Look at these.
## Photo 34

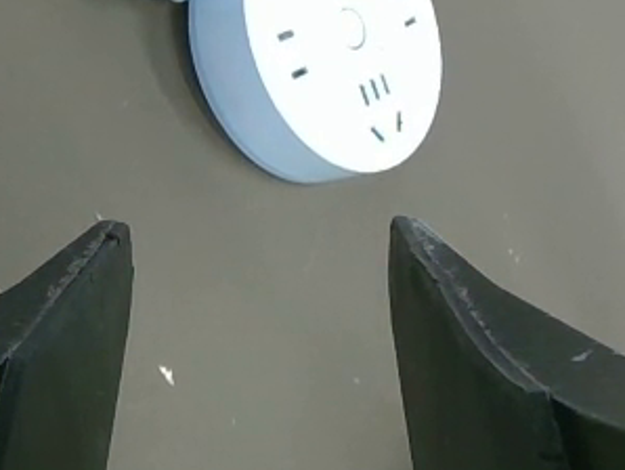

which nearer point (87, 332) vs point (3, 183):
point (87, 332)
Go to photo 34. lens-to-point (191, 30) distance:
263 millimeters
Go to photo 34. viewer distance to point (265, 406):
278 millimeters
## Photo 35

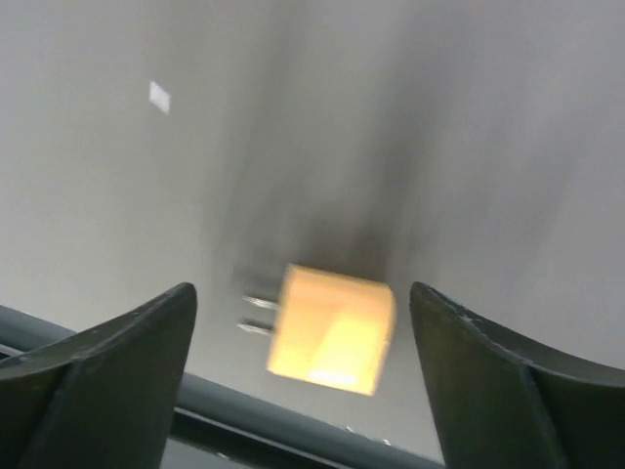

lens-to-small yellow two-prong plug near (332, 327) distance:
149 millimeters
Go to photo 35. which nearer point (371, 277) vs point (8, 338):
point (371, 277)
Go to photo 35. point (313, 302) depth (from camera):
148 millimeters
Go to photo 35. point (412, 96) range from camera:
146 millimeters
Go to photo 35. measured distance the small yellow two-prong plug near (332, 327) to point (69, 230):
126 millimeters
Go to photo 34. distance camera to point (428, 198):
344 millimeters
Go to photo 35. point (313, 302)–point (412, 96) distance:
88 millimeters
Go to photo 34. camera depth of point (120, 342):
138 millimeters
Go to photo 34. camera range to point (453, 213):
354 millimeters
